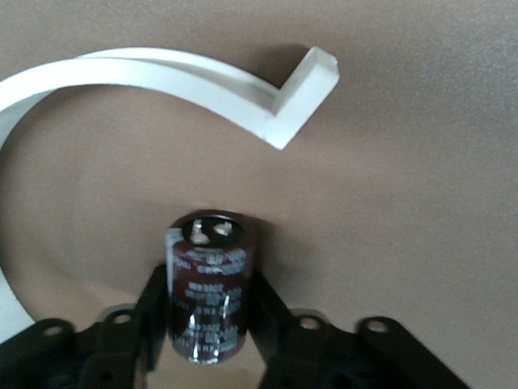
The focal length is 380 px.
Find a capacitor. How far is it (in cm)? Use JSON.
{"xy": [210, 244], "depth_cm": 12.3}
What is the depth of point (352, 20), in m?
0.114
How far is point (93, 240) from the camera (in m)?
0.155
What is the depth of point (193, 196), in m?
0.142
